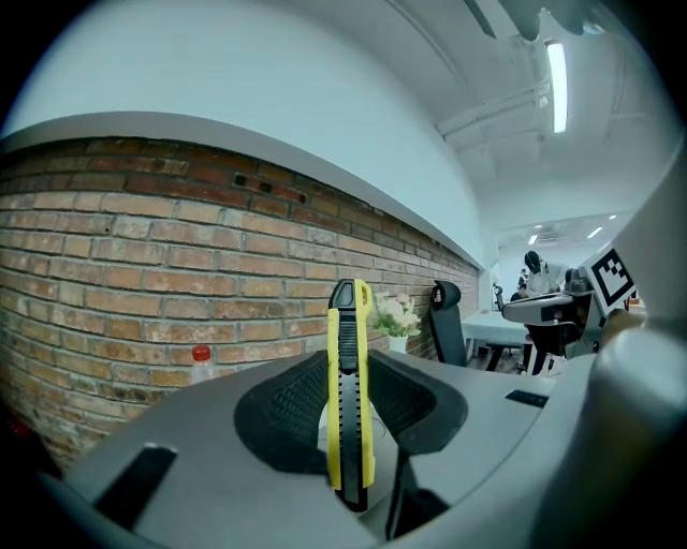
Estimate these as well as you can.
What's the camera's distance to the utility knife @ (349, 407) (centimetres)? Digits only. 9.0
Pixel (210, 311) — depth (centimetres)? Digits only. 31.0
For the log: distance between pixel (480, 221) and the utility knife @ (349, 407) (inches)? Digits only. 119.4
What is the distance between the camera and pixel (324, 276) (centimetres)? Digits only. 50.6
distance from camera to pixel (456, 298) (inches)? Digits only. 35.2
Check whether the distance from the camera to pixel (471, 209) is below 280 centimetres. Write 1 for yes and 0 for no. 1
